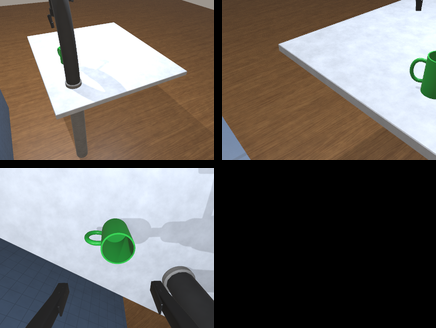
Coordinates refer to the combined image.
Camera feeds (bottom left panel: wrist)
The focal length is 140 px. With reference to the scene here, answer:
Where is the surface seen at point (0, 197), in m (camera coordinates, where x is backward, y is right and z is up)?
(-0.329, -0.244, 0.117)

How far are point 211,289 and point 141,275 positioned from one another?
0.768ft

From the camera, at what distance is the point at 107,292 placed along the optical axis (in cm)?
100.5

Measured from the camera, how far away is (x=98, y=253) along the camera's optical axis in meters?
0.39

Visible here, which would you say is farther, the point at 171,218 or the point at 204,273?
the point at 204,273

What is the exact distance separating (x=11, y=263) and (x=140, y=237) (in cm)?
71.7

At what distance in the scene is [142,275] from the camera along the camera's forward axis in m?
0.43

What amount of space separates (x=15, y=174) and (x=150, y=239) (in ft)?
1.14

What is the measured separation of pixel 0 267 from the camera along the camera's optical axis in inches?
27.66

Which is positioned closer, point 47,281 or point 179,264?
point 179,264

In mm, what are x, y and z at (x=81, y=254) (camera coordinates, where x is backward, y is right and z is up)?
(-395, -70, -18)

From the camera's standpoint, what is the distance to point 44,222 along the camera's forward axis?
35.5cm

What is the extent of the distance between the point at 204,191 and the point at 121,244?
22.2 centimetres

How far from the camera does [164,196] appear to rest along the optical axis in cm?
32.9

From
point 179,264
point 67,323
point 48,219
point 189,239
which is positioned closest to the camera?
point 48,219

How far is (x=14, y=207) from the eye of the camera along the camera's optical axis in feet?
1.11

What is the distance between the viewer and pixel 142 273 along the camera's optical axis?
424 millimetres
